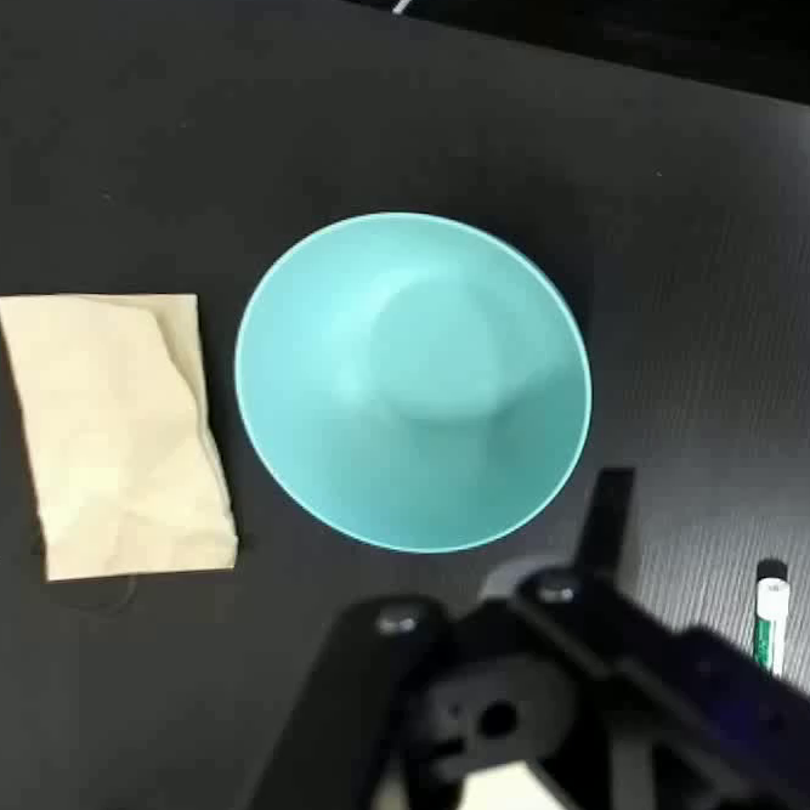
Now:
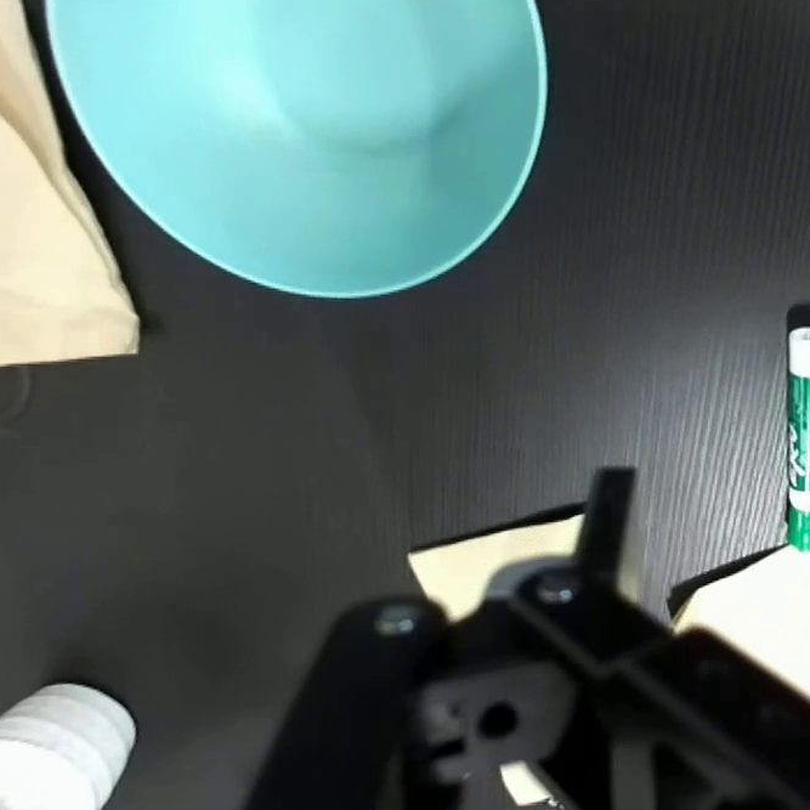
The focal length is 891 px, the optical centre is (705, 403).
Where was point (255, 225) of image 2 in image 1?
[355, 490]
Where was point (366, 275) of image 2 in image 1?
[432, 534]
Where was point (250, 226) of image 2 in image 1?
[352, 492]
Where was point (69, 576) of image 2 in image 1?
[131, 746]
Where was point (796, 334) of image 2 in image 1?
[763, 583]
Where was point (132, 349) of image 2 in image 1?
[229, 564]
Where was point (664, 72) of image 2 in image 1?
[673, 388]
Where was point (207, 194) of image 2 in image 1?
[324, 469]
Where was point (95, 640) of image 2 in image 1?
[140, 804]
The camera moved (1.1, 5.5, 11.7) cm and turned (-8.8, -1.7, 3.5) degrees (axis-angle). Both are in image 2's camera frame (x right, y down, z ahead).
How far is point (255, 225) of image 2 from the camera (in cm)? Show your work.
Match in image 1: (355, 490)
Lens distortion: small
Without the rotation = (355, 490) rotated by (8.8, 1.7, -3.5) degrees = (389, 373)
Parallax in y = 373 - 225 = 148 px
Pixels from centre = 373 - 403 = -30 px
Depth = (focal length * move down - pixels from centre * move ahead) / parallax = (891 * 5.5 - (-30) * 11.7) / 148 = (4900.5 - (-351)) / 148 = 5251.5 / 148 = 35.5 cm
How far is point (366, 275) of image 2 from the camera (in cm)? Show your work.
Match in image 1: (432, 534)
Lens distortion: small
Without the rotation = (432, 534) rotated by (8.8, 1.7, -3.5) degrees = (468, 411)
Parallax in y = 411 - 275 = 136 px
Pixels from centre = 411 - 403 = 8 px
Depth = (focal length * move down - pixels from centre * move ahead) / parallax = (891 * 5.5 - 8 * 11.7) / 136 = (4900.5 - 93.6) / 136 = 4806.9 / 136 = 35.3 cm
